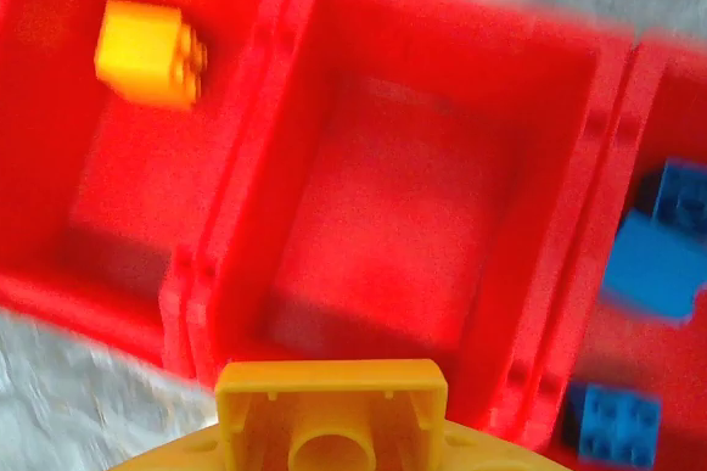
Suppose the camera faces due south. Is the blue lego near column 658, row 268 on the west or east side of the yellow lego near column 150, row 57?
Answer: West
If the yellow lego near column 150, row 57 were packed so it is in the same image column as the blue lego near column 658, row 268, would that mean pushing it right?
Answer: Yes
